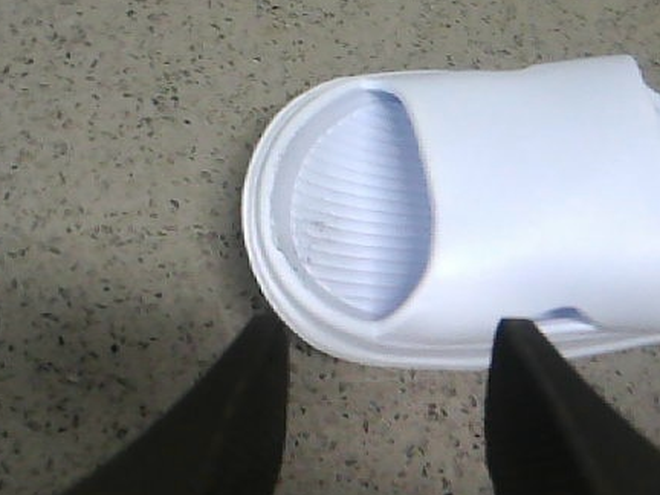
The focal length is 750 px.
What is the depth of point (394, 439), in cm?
22.0
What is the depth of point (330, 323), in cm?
19.8
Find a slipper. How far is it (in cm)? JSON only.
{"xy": [422, 208], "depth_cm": 21.9}
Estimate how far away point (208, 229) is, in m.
0.228
